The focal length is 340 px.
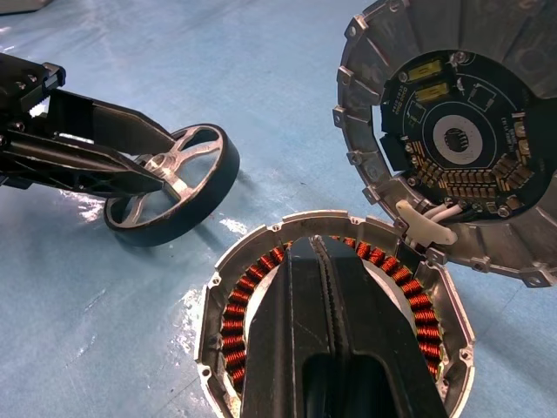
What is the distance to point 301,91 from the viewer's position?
279 mm

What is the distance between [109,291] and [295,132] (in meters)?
0.16

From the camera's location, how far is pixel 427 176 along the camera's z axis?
11.6 cm

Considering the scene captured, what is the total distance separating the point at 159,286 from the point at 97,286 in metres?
0.04

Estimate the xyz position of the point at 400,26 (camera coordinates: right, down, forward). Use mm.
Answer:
(35, -50, 92)

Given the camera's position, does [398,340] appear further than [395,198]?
No

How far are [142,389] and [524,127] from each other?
0.16m

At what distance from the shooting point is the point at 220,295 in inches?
5.38

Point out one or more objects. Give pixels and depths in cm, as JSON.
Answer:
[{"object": "lid", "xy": [453, 140], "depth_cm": 10.2}]

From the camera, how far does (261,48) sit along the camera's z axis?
0.34m

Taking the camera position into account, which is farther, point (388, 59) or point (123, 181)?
point (123, 181)

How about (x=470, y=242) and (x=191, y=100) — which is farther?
(x=191, y=100)

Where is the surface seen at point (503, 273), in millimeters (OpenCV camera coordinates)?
(72, 20, 105)

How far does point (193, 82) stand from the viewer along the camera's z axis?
0.32 metres

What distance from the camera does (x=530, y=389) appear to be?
0.411 feet

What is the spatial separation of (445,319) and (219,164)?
12.3 centimetres

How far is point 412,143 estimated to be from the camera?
0.380ft

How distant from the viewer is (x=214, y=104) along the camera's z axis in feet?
0.94
